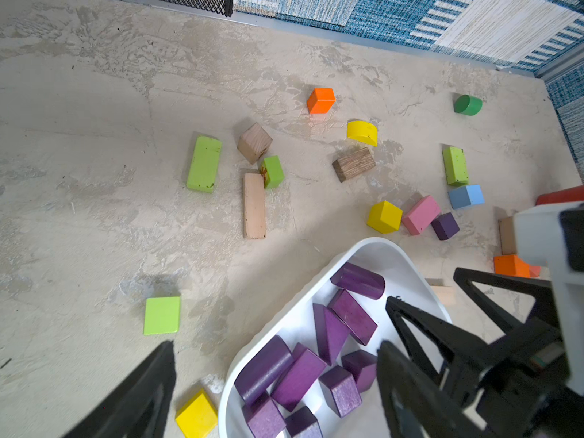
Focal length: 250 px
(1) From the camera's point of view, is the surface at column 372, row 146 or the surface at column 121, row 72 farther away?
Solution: surface at column 372, row 146
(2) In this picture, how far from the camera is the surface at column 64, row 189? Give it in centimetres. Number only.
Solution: 23.6
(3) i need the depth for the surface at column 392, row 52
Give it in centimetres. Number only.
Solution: 44.7
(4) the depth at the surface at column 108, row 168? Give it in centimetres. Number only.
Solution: 25.3
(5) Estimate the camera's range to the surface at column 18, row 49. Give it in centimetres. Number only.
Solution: 24.6
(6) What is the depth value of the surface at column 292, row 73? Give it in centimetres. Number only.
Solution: 36.2
